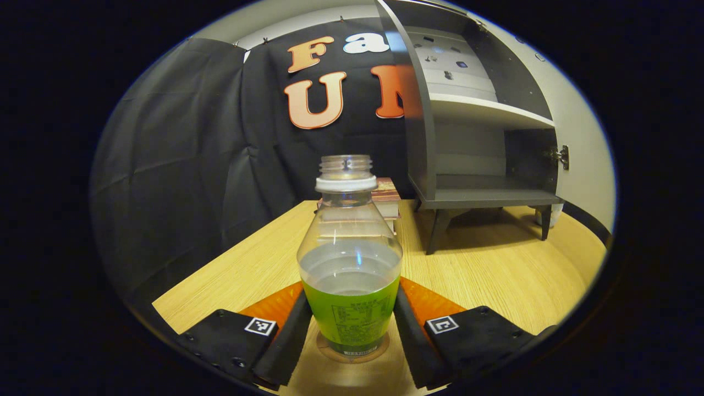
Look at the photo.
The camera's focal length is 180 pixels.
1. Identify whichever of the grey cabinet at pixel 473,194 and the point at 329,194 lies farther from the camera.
That would be the grey cabinet at pixel 473,194.
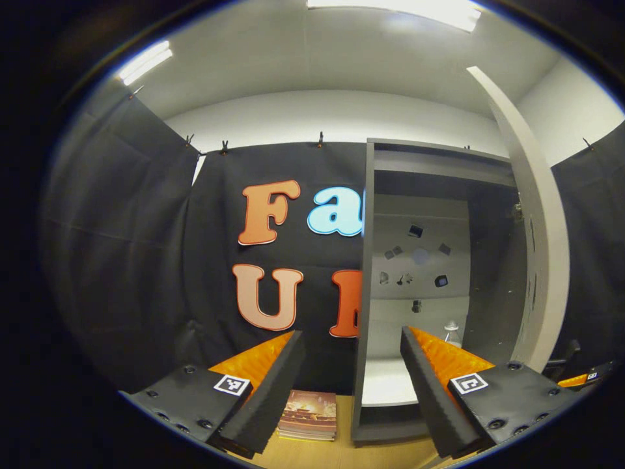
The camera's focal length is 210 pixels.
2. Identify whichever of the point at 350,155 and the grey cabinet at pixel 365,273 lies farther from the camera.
That would be the point at 350,155.
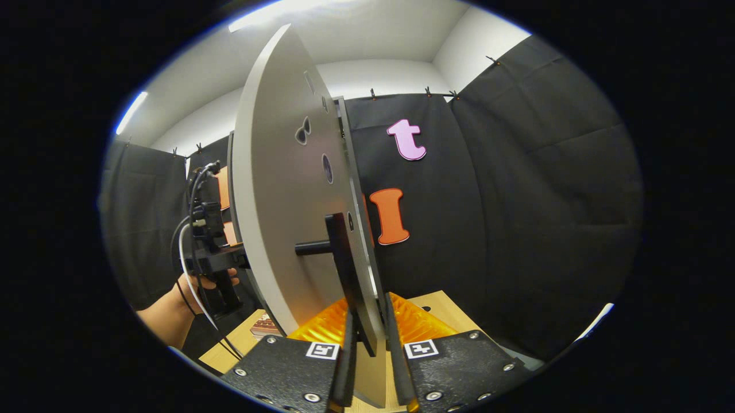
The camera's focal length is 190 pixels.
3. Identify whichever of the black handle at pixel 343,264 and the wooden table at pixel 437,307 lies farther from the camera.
That would be the wooden table.
